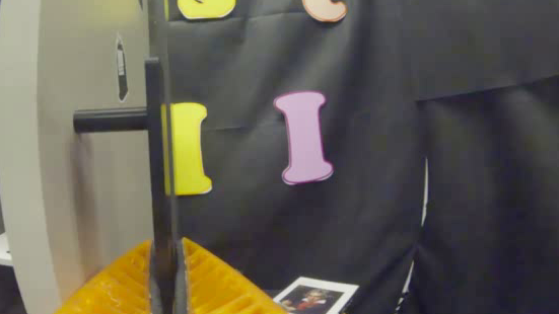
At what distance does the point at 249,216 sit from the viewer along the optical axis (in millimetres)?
920

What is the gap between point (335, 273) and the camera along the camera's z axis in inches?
39.24

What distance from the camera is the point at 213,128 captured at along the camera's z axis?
87.8cm

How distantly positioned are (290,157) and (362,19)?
0.523 metres

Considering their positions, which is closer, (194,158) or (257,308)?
(257,308)

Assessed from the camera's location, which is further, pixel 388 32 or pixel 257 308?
pixel 388 32

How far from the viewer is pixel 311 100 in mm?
913

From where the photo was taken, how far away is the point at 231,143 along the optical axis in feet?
2.930

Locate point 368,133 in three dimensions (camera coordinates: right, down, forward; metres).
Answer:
(0.270, -0.071, 0.948)

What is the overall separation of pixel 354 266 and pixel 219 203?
1.679ft

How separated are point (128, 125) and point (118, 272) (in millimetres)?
66

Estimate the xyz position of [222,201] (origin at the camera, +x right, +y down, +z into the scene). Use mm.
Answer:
(-155, 142, 905)

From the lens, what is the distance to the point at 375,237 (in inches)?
39.39

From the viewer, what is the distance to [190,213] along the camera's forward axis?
894mm

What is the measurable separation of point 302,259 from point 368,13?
866 mm

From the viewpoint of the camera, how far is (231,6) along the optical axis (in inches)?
33.30

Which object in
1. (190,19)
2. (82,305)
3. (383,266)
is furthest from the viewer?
(383,266)

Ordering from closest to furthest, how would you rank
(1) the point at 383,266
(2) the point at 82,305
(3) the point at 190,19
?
1. (2) the point at 82,305
2. (3) the point at 190,19
3. (1) the point at 383,266

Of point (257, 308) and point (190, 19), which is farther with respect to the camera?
point (190, 19)

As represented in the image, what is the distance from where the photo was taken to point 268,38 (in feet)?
2.875

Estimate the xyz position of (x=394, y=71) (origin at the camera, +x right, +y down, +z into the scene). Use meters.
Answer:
(0.370, -0.274, 0.937)

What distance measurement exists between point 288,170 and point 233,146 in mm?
173

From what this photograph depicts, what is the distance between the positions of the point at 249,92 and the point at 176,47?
0.256 meters
